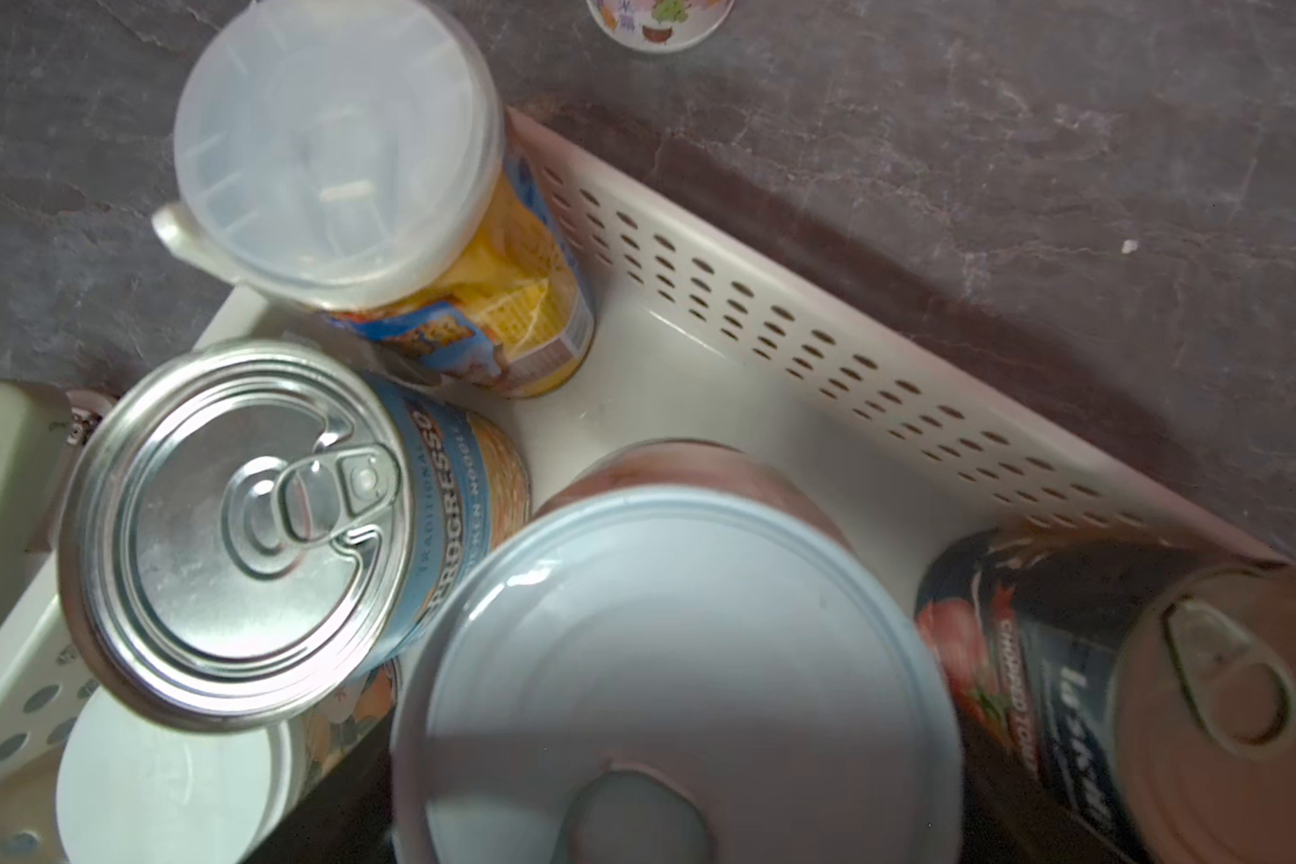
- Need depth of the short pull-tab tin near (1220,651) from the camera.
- 0.131 m, roughly.
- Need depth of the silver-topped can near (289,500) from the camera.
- 0.145 m, roughly.
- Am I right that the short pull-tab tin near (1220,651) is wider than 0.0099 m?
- Yes.
